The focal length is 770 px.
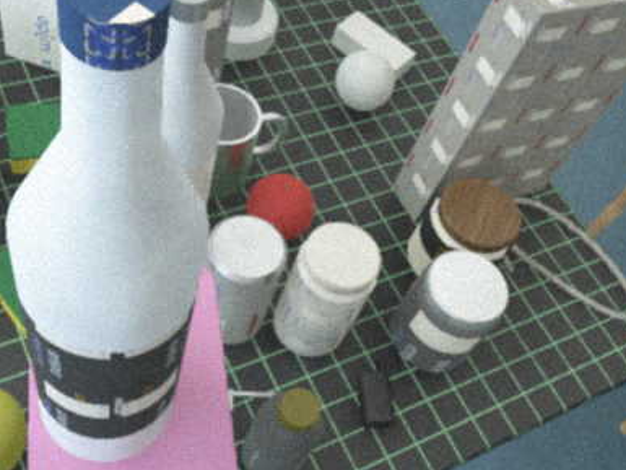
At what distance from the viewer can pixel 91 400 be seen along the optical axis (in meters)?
0.348

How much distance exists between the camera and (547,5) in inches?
23.87

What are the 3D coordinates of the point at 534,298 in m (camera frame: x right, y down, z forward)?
(0.231, 0.067, 0.818)

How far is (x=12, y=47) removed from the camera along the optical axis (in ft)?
2.697

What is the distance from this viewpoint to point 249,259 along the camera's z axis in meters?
0.620

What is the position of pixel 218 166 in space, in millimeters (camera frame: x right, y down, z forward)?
(-92, -66, 749)

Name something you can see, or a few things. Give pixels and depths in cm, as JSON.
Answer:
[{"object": "jar", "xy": [326, 288], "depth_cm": 61.9}, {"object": "bottle", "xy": [282, 436], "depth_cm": 57.6}, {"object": "plug", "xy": [374, 399], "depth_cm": 69.1}]

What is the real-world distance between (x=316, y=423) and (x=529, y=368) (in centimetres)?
28.0

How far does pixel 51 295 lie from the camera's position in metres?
0.273

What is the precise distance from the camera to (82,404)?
0.354 m

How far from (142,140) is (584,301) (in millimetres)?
687

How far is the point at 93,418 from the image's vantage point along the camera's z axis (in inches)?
14.48

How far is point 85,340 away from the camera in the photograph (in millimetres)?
296
